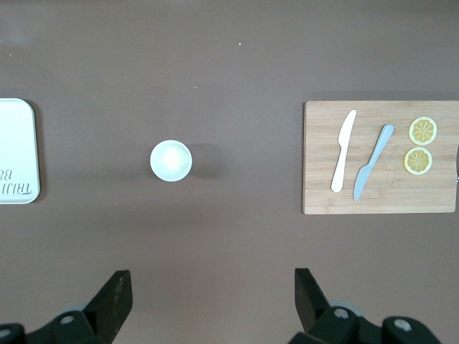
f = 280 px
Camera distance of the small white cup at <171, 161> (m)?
about 0.509 meters
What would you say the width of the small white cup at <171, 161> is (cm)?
about 7.7 centimeters
